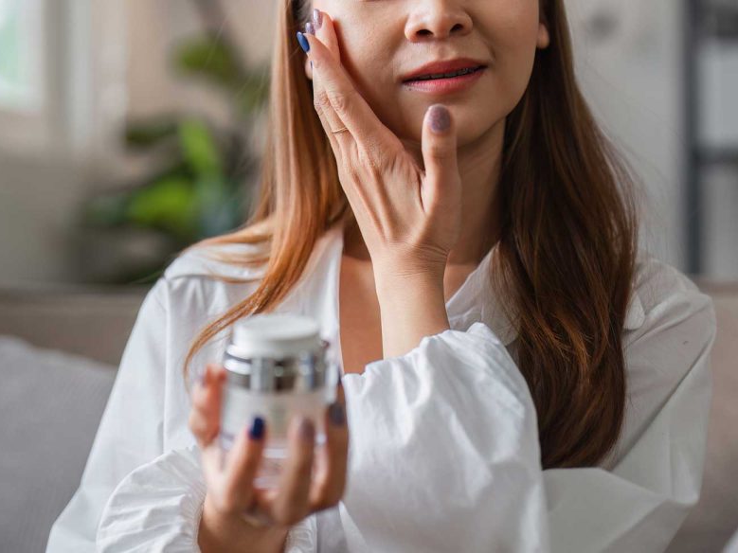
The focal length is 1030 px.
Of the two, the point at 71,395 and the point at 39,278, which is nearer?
the point at 71,395

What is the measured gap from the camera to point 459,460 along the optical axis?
0.76m

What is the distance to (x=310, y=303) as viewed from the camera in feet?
3.39

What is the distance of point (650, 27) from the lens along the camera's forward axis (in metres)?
3.62

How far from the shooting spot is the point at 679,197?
3479 mm

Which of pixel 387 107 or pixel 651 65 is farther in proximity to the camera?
pixel 651 65

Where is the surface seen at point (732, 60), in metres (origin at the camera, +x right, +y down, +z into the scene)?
(1.14, -0.68, 3.20)

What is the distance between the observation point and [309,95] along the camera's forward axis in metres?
1.09

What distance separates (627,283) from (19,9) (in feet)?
7.63

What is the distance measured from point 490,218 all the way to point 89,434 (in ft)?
2.30

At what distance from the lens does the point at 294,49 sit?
1.06 m

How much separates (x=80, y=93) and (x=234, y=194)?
0.61 m

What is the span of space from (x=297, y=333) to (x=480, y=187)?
20.3 inches

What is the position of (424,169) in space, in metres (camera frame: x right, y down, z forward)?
(0.05, -0.10, 0.96)

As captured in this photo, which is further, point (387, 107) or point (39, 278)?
point (39, 278)

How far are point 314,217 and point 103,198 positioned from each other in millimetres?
2099

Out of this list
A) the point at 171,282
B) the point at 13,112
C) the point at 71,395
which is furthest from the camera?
the point at 13,112

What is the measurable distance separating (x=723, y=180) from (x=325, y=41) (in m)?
2.99

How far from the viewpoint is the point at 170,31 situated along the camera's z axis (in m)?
3.52

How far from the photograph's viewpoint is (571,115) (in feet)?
3.51

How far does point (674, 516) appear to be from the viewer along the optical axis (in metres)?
0.89

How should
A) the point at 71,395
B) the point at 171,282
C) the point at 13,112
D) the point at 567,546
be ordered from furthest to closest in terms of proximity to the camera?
the point at 13,112 > the point at 71,395 > the point at 171,282 > the point at 567,546

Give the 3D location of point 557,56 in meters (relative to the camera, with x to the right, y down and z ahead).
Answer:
(0.20, -0.23, 1.07)
